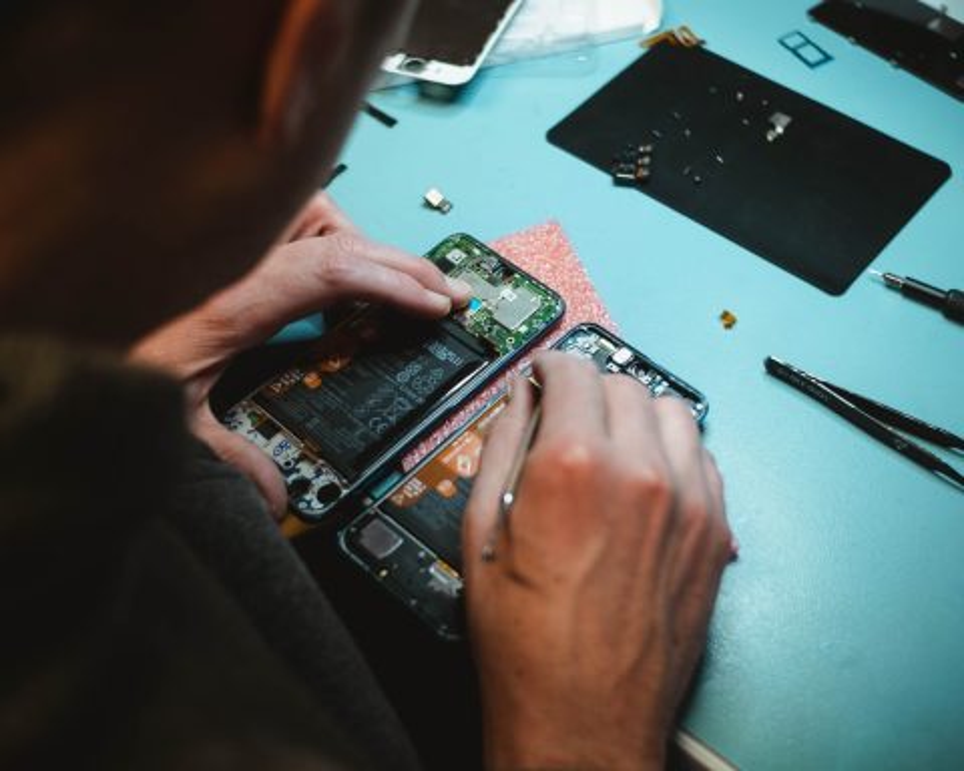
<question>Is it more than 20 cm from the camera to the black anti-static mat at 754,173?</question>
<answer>yes</answer>
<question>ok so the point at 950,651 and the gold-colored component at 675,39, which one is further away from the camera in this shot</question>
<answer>The gold-colored component at 675,39 is more distant.</answer>
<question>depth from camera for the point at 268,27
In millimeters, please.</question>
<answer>About 318 mm from the camera.</answer>
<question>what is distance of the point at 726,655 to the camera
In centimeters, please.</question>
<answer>It's about 45.9 cm away.</answer>
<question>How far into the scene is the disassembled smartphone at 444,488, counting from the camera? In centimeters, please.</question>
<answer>Looks like 48.3 cm.</answer>
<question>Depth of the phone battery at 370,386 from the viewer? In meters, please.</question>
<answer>About 0.506 m.</answer>
